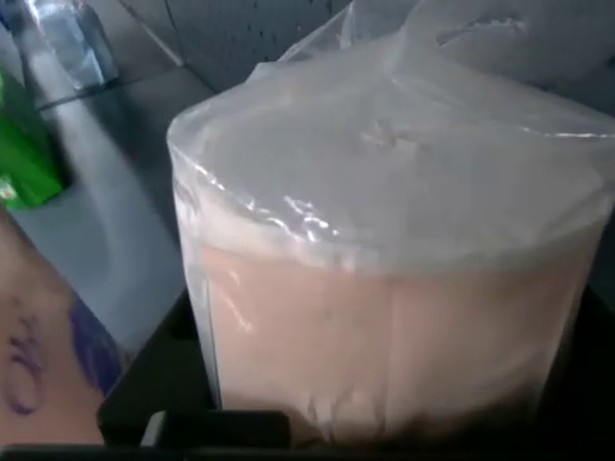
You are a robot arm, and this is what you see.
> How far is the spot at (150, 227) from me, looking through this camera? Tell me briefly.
About 0.465 meters from the camera.
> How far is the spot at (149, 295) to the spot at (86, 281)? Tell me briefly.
I'd say 0.071 meters.
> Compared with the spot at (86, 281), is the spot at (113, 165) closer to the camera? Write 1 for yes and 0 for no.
0
